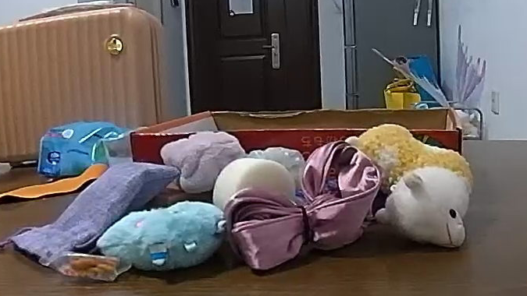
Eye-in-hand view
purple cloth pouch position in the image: (90, 215)
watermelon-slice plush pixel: No watermelon-slice plush in view.
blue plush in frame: Yes.
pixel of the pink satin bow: (312, 212)
